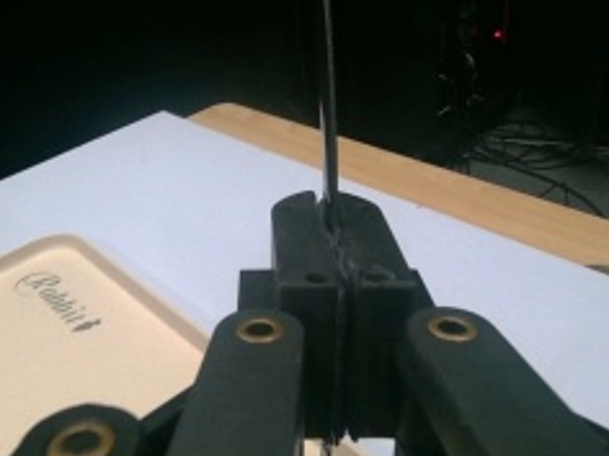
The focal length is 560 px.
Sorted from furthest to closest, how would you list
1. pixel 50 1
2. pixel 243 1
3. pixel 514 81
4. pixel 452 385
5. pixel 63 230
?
pixel 514 81
pixel 243 1
pixel 50 1
pixel 63 230
pixel 452 385

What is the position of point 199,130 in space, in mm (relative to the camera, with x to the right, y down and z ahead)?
(-127, -119, 671)

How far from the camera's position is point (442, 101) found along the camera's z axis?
1.816m

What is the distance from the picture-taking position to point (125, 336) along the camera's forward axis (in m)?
0.389

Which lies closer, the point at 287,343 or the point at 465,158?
the point at 287,343

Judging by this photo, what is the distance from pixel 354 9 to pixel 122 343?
151.5 centimetres

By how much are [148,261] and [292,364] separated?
1.375ft

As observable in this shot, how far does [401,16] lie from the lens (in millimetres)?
1651

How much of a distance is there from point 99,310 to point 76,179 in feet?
0.770

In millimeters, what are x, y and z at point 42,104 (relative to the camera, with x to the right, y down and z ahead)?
(-430, -203, 887)

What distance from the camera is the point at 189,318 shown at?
38.3 centimetres

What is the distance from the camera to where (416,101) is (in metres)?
1.774

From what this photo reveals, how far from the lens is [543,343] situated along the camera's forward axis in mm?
362

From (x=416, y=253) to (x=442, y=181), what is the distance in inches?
5.79

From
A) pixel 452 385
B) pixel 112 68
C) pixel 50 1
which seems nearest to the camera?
pixel 452 385

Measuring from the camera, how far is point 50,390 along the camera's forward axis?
0.353 metres

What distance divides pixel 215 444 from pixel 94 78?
1.014 meters

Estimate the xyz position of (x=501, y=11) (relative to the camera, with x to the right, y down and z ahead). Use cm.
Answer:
(66.2, -73.1, 189.2)

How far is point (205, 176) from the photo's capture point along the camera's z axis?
0.574 meters

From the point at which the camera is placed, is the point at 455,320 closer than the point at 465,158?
Yes

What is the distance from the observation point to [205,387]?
0.199 feet

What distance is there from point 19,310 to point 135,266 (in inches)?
3.66
